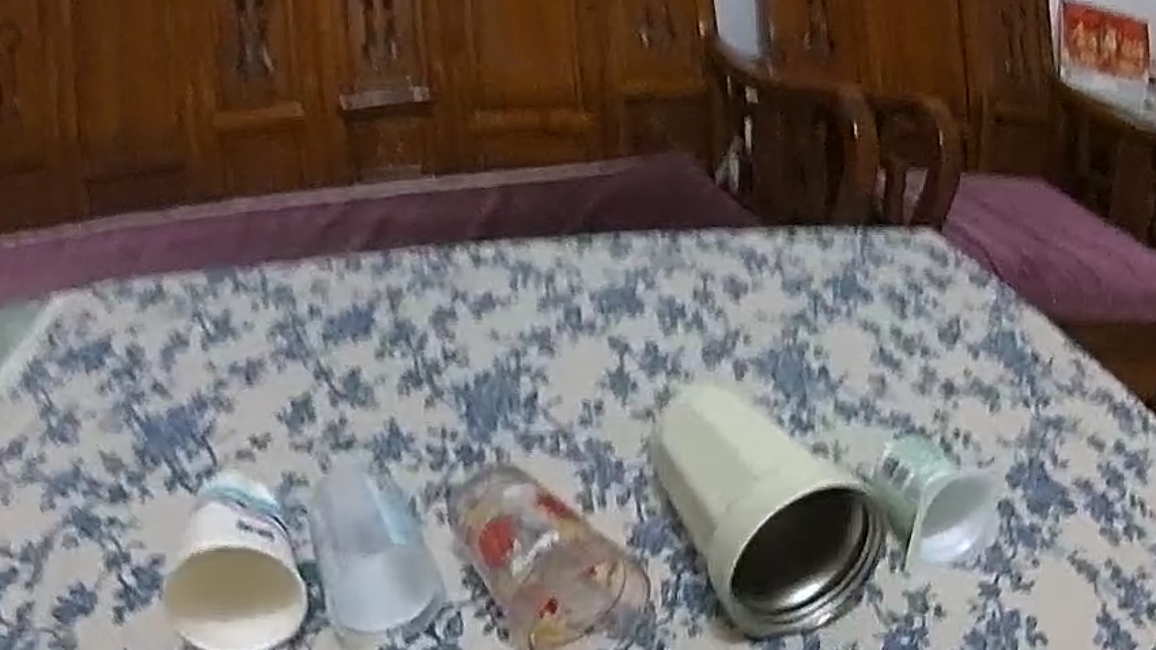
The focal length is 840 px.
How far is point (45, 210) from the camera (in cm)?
139.8
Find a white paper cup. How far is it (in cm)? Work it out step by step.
Pixel: (238, 600)
Opposite edges: (178, 546), (307, 598)
Size in pixels = √((307 - 178)² + (598 - 546)²) = 139 px
True size ≈ 6.8 cm
Depth = focal length · true size / size in pixels = 840 · 6.8 / 139 = 41.1 cm
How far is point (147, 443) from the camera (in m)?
0.57
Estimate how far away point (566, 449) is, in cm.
53.7
